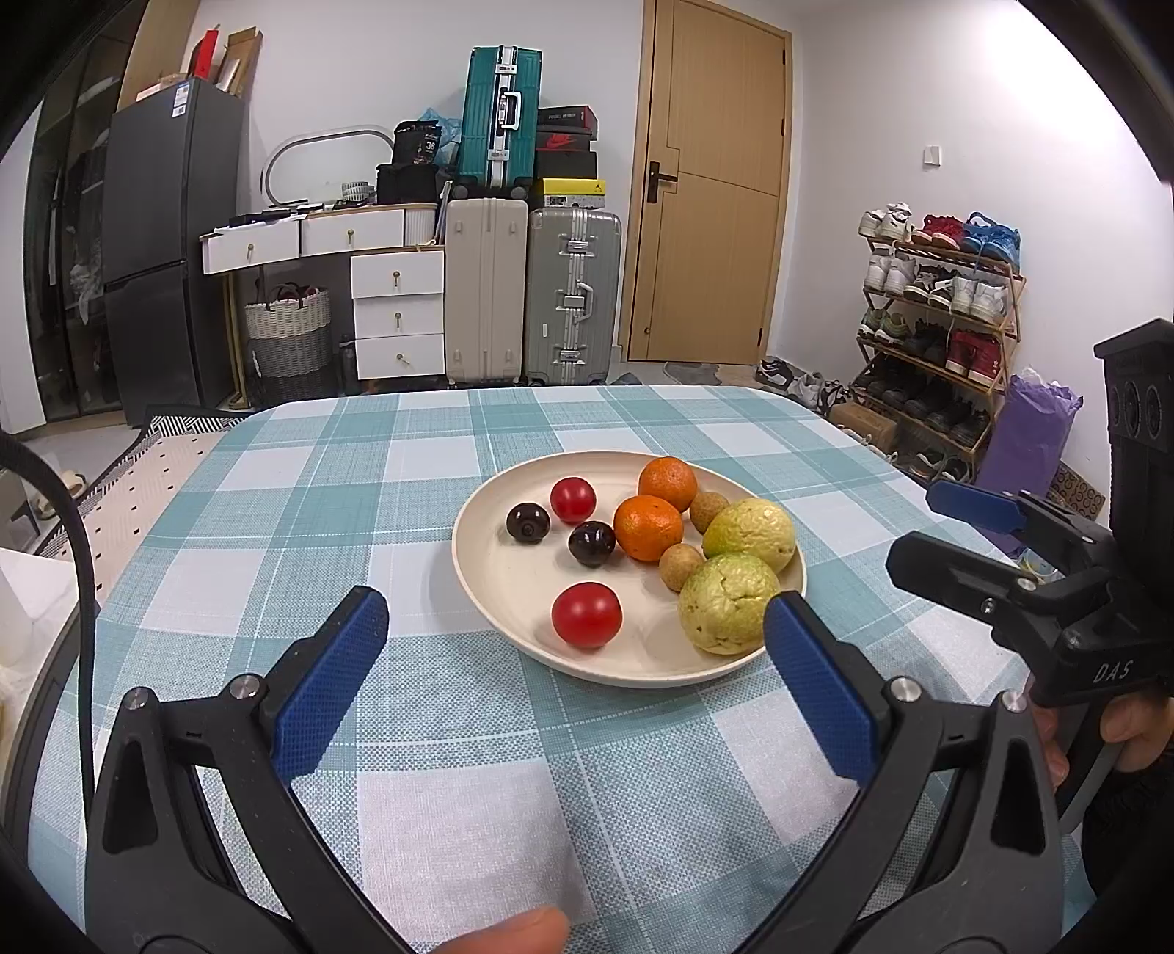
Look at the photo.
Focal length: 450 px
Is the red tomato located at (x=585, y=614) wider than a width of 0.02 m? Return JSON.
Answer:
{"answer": true}
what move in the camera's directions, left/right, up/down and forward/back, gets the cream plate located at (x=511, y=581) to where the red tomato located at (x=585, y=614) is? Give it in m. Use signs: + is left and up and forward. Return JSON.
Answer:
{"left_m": -0.045, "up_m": -0.002, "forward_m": -0.055}
